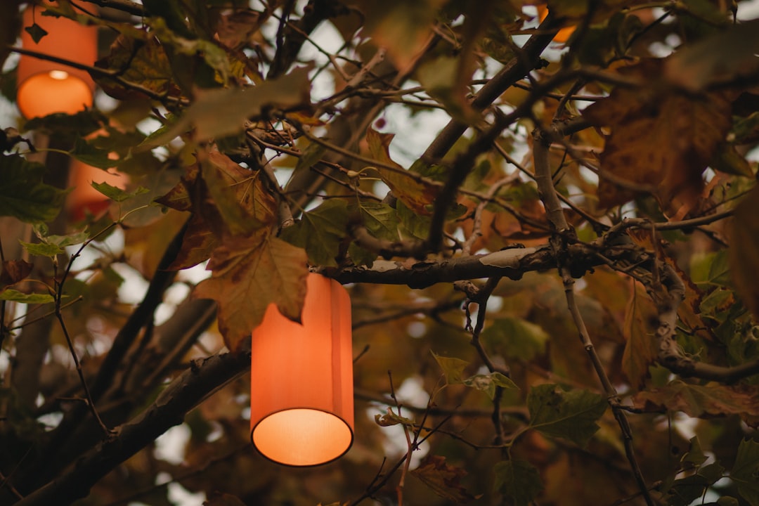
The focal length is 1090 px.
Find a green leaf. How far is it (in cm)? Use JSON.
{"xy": [235, 107], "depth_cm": 109.7}
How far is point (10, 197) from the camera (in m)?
1.56
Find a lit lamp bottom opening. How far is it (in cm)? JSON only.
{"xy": [302, 437], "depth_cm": 145.5}
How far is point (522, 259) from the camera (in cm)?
138.4
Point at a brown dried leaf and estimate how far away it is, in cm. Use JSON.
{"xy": [657, 141], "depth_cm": 119.5}
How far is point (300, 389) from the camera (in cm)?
132.4
